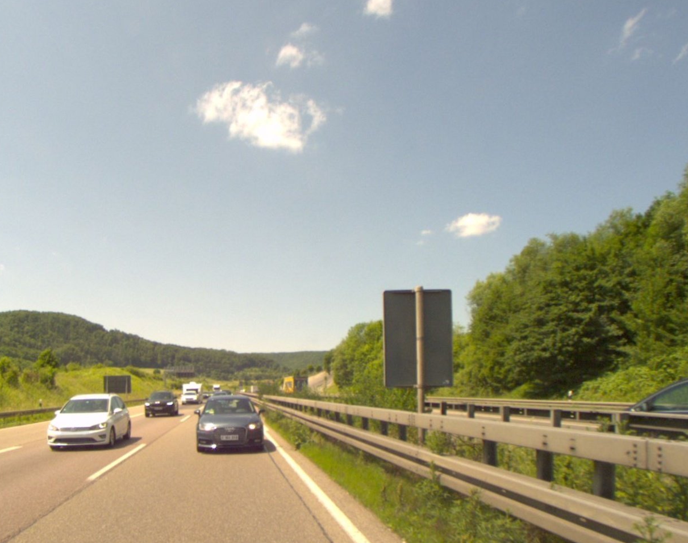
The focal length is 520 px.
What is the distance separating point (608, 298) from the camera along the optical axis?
40.0 meters

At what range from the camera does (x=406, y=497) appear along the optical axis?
6.23 m

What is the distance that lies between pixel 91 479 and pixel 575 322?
1483 inches

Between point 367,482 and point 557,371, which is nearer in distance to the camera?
point 367,482

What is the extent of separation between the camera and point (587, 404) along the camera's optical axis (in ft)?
102

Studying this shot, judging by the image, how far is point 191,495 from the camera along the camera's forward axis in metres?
7.37

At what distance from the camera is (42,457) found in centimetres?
1151

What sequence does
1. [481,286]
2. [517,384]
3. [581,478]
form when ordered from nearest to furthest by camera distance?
1. [581,478]
2. [517,384]
3. [481,286]

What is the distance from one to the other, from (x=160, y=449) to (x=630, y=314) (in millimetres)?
31583

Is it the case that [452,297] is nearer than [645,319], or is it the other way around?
[452,297]

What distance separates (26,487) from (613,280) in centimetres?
3880

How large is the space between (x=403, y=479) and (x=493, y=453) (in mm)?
2020

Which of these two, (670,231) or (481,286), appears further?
(481,286)

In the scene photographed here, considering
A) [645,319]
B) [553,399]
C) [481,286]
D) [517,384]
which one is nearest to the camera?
[645,319]

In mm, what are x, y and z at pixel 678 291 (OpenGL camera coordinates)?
(18926, -1838, -36438)

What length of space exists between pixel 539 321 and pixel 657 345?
27.4 ft

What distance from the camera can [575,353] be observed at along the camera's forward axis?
40832mm

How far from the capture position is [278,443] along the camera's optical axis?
1470 cm

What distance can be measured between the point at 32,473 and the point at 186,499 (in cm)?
467

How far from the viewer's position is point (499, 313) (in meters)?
57.7

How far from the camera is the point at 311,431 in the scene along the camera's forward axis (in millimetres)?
15345

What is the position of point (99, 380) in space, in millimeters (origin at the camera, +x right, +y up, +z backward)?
(-35219, -14945, -68051)

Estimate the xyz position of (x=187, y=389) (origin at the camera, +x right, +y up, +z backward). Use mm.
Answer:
(-19704, -14529, -61757)
